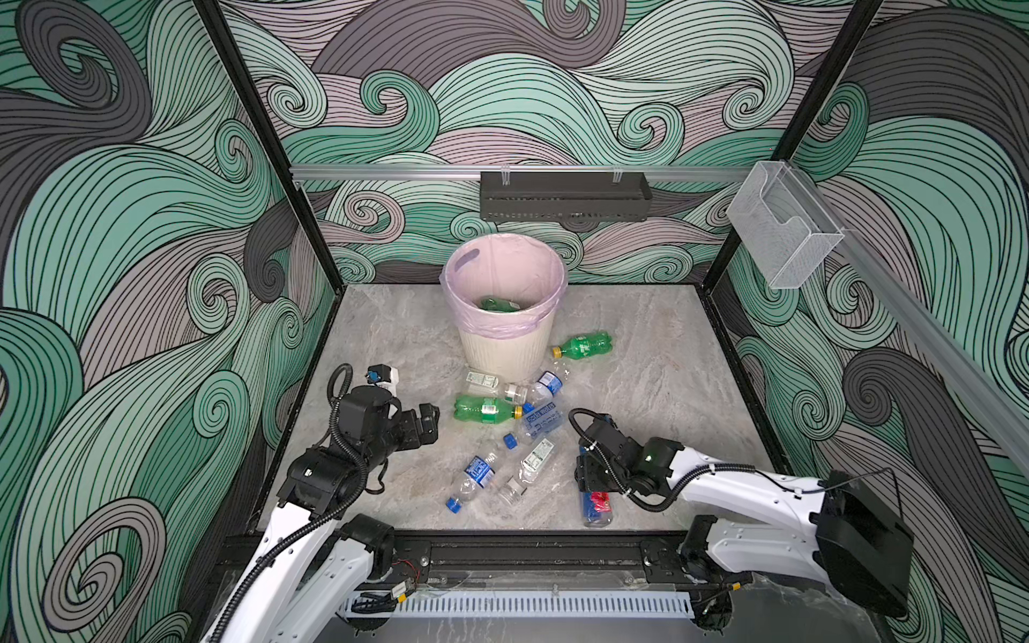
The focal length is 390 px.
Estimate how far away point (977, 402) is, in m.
0.538
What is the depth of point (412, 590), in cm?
71.3
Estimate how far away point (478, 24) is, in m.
0.744
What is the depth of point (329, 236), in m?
1.130
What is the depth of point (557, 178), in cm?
95.7
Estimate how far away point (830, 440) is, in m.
0.819
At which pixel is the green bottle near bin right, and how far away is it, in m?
(598, 343), 1.033 m
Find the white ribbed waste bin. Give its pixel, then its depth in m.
(516, 357), 0.915 m
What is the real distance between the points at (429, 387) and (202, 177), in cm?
63.9
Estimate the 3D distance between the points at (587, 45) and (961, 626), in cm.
114.9
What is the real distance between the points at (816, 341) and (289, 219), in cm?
129.8
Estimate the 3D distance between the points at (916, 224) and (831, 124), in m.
0.297
